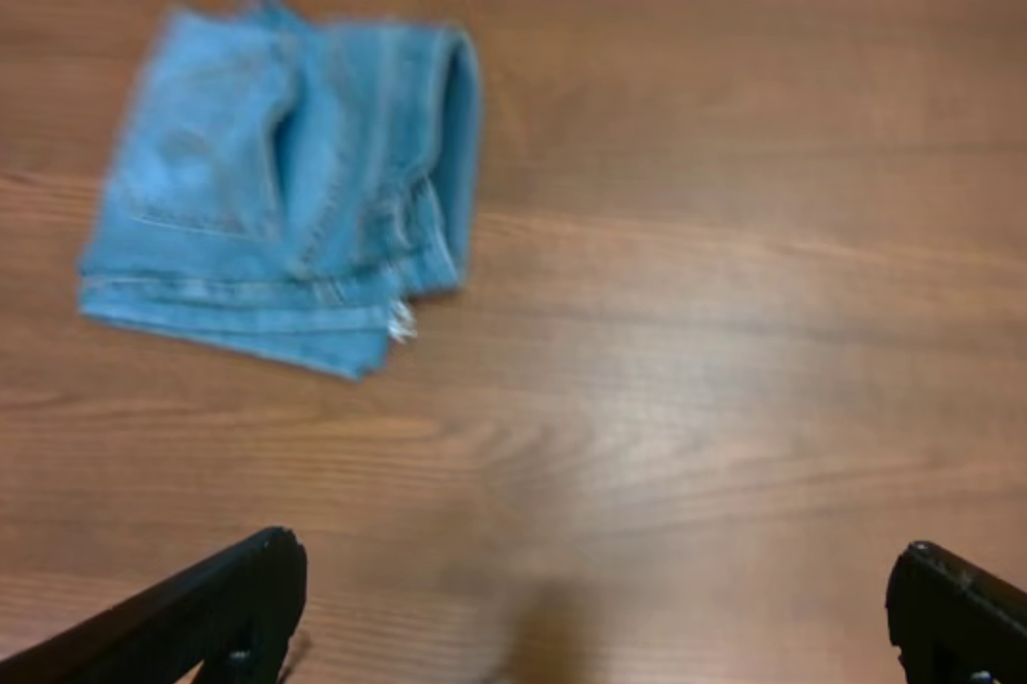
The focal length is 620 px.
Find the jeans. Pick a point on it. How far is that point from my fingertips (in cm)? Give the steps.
Where the fingertips would meet: at (596, 563), depth ≈ 9.5 cm
Jeans: at (284, 218), depth ≈ 42.2 cm
Forward = object depth − fingertip depth = 42.2 − 9.5 = 32.7 cm
Right of the fingertips ≈ -21.7 cm
Down from the fingertips ≈ -12.0 cm
Straight-line distance = √(forward² + right² + down²) = √(32.7² + (-21.7)² + (-12.0)²) = 41.0 cm
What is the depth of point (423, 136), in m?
0.41
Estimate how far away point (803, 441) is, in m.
0.45
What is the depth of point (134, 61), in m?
0.49
